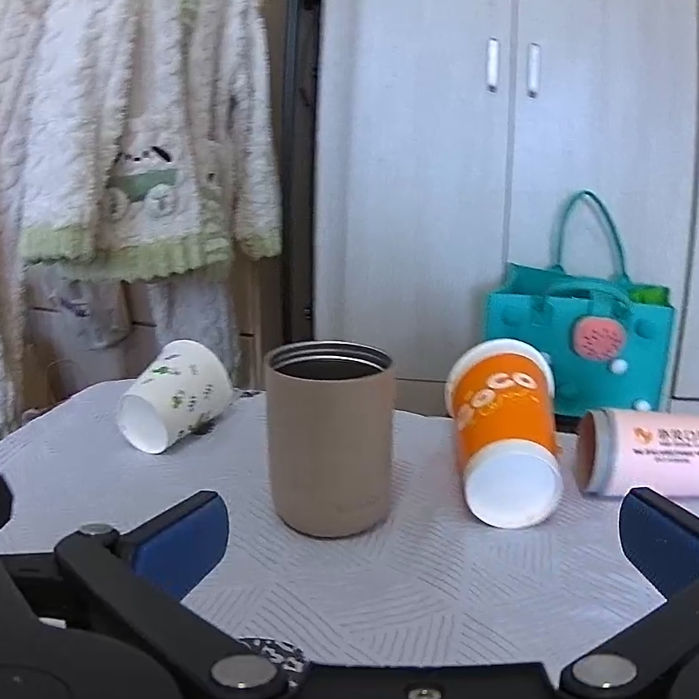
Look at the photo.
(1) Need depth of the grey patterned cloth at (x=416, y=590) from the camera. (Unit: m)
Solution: Roughly 0.312 meters.
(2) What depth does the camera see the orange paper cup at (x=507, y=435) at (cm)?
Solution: Roughly 37.5 centimeters.
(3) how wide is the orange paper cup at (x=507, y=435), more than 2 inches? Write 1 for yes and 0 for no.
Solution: 1
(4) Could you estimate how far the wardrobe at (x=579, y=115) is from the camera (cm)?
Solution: Roughly 101.5 centimeters.
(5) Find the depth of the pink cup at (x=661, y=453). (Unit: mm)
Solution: Roughly 393 millimeters.
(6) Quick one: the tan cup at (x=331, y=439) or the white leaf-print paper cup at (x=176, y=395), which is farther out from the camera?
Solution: The white leaf-print paper cup.
